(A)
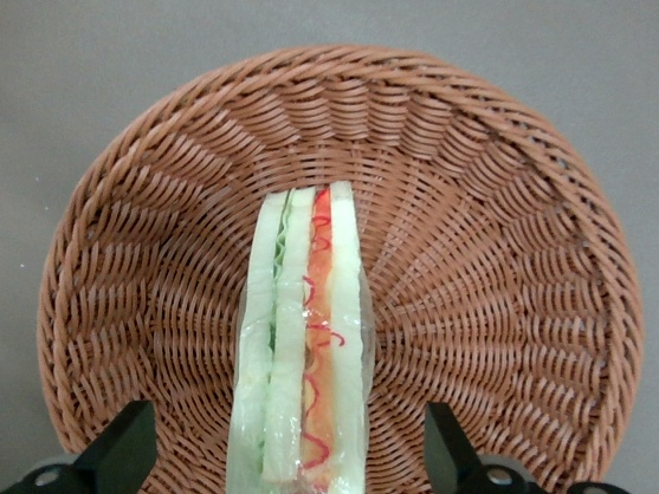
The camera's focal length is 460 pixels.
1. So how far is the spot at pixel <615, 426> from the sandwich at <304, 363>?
Approximately 162 millimetres
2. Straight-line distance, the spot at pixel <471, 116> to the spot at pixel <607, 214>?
Approximately 76 millimetres
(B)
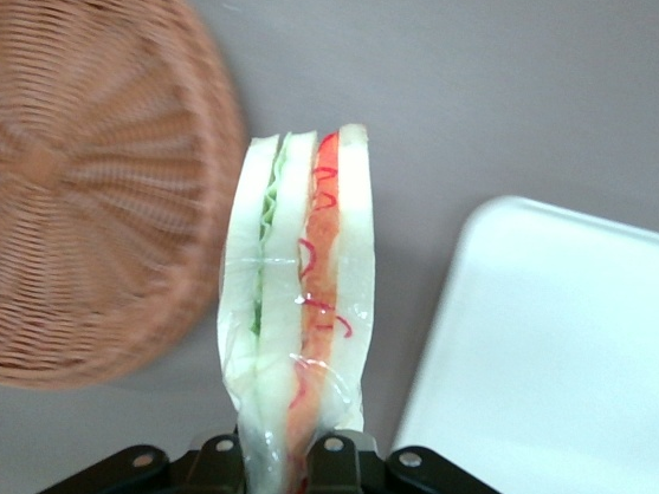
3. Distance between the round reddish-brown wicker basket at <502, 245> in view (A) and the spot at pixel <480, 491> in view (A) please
Approximately 178 millimetres
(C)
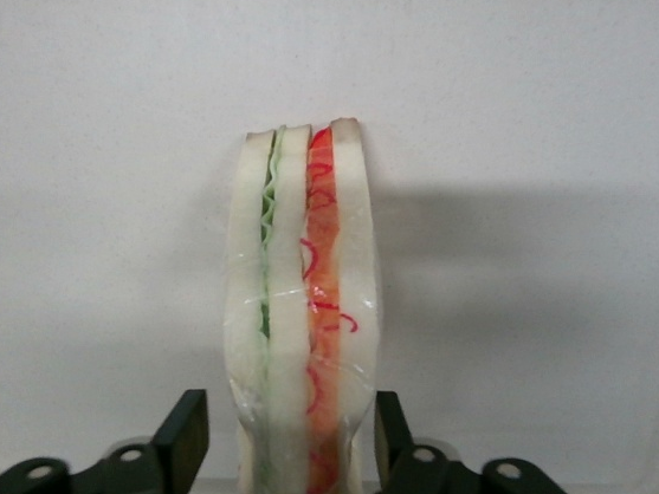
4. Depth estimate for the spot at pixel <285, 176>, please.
Approximately 165 millimetres
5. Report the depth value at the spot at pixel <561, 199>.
Approximately 193 millimetres
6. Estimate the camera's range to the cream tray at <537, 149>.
Approximately 188 millimetres
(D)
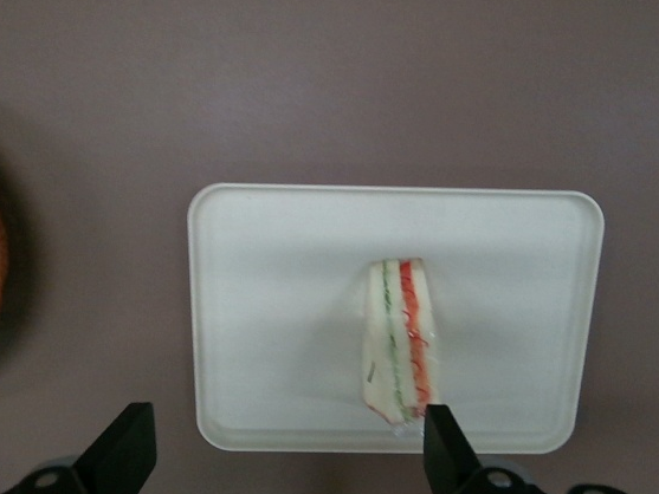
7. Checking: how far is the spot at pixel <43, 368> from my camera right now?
Approximately 443 millimetres
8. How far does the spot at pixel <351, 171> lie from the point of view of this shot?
Approximately 414 millimetres
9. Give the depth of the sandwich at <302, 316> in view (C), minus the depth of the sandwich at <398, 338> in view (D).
-242 millimetres
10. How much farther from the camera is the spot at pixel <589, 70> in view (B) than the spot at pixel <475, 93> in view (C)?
119 millimetres
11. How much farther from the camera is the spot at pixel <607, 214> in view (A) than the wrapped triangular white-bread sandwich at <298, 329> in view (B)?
78 millimetres
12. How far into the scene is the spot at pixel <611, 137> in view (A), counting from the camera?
Approximately 260 millimetres
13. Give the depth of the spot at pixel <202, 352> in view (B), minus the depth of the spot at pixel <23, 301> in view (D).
-82 millimetres
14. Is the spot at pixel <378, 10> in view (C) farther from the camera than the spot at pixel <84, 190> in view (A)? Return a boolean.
False
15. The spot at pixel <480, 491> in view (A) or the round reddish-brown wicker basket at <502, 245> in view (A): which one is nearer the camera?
The spot at pixel <480, 491> in view (A)
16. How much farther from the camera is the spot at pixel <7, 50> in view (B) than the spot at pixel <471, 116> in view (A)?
94 millimetres
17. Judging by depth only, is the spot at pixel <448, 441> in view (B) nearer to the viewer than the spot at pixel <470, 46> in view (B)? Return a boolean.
False
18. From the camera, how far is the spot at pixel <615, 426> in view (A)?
Approximately 220 millimetres
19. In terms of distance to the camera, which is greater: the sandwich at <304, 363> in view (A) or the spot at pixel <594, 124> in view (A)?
The spot at pixel <594, 124> in view (A)
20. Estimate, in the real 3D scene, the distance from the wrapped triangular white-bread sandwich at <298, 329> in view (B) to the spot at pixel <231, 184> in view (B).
Approximately 159 millimetres
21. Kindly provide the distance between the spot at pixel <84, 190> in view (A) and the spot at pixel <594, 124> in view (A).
Approximately 270 millimetres
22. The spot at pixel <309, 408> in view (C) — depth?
Approximately 125 millimetres
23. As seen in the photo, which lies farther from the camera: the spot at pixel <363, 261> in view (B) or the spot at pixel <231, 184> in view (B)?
The spot at pixel <231, 184> in view (B)
